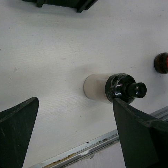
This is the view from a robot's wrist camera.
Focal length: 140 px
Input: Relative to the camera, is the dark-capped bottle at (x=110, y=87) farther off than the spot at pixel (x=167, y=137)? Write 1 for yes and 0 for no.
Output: 1
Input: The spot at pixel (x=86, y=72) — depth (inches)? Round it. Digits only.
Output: 13
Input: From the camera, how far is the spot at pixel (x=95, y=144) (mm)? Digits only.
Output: 353
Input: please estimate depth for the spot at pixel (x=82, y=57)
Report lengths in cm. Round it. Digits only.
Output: 33
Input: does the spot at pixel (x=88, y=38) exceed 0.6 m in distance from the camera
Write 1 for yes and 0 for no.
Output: 0
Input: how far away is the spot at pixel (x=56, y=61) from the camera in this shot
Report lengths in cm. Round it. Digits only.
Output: 30
